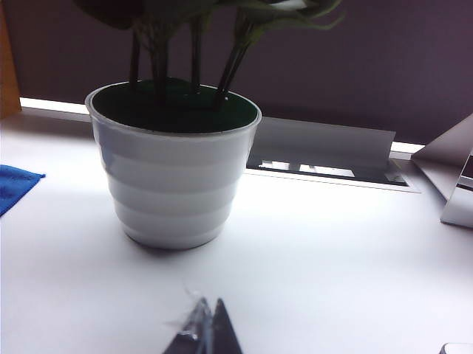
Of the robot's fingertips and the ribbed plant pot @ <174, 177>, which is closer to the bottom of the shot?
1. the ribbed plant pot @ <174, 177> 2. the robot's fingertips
2
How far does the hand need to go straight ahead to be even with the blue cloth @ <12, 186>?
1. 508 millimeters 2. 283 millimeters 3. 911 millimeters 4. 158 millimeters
2
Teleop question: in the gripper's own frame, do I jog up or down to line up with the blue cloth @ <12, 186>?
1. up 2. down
2
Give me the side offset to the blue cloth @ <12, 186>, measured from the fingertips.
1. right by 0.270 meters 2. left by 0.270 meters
2
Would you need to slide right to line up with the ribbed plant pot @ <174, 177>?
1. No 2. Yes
1
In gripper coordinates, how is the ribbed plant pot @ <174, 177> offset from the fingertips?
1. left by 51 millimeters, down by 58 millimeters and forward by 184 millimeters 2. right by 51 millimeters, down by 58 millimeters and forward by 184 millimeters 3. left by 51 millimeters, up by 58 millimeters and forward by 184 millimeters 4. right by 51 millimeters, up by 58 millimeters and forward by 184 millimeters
1
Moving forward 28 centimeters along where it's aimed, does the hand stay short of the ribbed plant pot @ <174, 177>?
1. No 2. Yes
1
